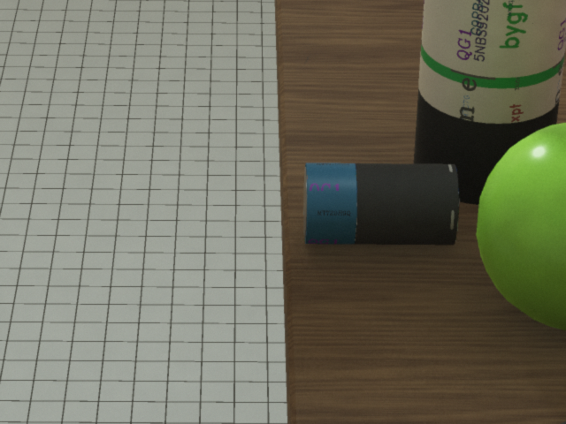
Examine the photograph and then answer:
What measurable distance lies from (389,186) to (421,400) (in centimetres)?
10.4

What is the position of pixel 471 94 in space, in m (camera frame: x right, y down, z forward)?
(0.077, -0.048, 0.786)

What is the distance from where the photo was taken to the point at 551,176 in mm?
698

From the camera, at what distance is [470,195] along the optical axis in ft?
2.662

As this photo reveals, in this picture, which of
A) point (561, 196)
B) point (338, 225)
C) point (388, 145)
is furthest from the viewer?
point (388, 145)

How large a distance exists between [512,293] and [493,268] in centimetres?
1.2

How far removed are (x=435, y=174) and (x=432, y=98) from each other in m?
0.045

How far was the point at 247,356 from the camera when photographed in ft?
7.326

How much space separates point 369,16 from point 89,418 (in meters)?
1.238

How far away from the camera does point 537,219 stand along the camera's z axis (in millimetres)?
696

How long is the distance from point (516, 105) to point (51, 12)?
7.404ft

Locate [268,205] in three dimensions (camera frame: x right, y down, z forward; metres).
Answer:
(-0.019, -0.009, 2.516)

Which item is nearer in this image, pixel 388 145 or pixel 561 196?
pixel 561 196

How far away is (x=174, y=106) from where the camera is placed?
273.7 cm

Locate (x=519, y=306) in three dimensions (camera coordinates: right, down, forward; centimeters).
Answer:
(8.9, 3.5, 72.0)

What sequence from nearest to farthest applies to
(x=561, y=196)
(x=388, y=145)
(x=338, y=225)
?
1. (x=561, y=196)
2. (x=338, y=225)
3. (x=388, y=145)

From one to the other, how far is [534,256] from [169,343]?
62.07 inches

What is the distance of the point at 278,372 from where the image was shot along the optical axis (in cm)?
220.8

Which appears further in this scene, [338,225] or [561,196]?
[338,225]

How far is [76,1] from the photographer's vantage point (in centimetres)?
301.8

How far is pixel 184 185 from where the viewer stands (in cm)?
255.3

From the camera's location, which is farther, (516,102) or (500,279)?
(516,102)

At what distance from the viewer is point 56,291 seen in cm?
233.8
